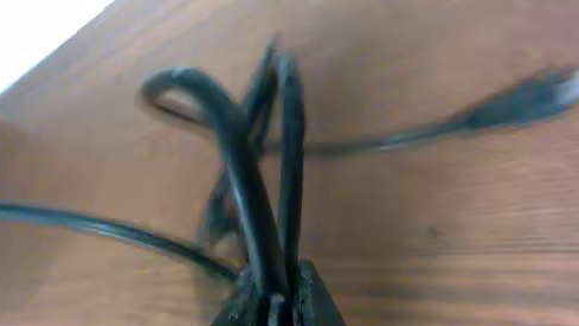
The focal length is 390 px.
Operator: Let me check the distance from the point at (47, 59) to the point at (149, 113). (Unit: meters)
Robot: 0.406 m
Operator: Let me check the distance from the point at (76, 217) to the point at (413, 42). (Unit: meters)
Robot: 0.367 m
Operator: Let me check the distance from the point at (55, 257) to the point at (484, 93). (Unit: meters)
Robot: 0.444 m
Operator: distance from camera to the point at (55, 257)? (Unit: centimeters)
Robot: 42.0 cm
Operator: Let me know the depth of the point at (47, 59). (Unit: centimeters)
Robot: 64.7 cm
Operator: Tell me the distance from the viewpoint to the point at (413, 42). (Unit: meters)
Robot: 0.222 m
